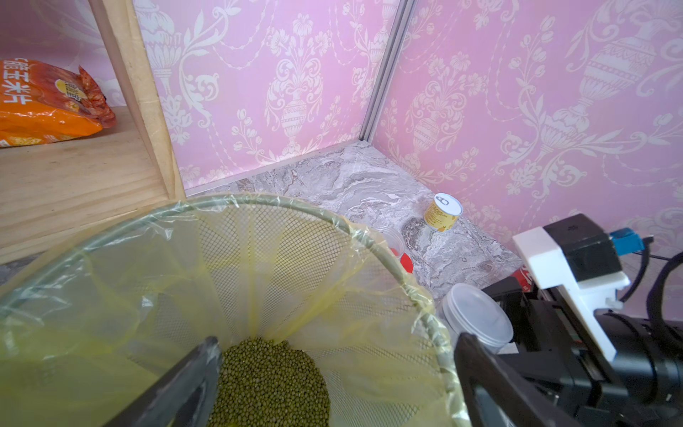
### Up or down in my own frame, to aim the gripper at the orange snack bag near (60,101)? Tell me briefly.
You'd move up.

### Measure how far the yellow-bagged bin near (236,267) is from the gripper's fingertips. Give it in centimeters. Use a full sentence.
The distance separating the yellow-bagged bin near (236,267) from the fingertips is 15.7 cm.

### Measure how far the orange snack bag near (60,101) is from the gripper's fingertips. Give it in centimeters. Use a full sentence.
The distance separating the orange snack bag near (60,101) from the fingertips is 35.9 cm.

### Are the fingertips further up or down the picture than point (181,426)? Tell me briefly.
The fingertips are further up in the picture.

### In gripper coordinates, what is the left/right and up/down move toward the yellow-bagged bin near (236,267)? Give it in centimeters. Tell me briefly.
Go 9.5 cm to the left and 5.6 cm down.

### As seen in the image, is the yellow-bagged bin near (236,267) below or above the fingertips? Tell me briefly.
The yellow-bagged bin near (236,267) appears above the fingertips in the image.

